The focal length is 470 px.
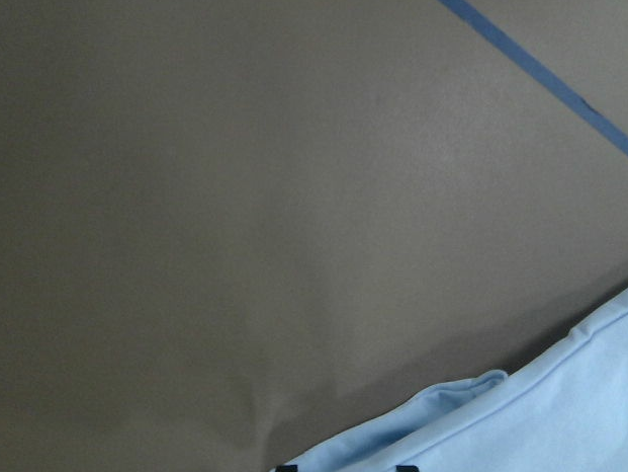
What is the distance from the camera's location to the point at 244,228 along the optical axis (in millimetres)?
179

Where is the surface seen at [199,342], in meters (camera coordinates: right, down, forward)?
(-0.041, 0.039, 0.170)

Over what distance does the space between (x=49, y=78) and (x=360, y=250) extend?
130 mm

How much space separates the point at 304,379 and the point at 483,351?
0.271 feet

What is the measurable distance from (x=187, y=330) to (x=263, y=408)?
0.041m

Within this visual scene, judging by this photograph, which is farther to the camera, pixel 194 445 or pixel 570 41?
pixel 570 41

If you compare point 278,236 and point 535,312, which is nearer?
point 278,236

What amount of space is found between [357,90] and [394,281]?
8.2cm

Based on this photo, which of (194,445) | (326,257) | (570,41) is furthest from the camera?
(570,41)

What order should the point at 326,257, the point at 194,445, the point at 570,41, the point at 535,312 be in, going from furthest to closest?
the point at 570,41
the point at 535,312
the point at 326,257
the point at 194,445

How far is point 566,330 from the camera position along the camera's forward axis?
0.224 m

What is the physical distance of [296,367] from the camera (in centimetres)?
18.0

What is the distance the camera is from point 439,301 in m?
0.202

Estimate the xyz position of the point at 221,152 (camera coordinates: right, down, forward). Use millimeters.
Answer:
(-35, -32, 179)

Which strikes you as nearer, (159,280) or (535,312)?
(159,280)

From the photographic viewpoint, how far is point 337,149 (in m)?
0.193

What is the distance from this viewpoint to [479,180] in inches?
8.44

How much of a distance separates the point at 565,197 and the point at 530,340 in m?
0.073

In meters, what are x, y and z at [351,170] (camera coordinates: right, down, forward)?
(0.015, -0.027, 0.195)

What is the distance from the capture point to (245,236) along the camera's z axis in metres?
0.178

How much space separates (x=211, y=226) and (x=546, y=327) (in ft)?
0.526

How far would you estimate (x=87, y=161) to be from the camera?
0.164 metres

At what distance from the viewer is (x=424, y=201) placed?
0.204 metres
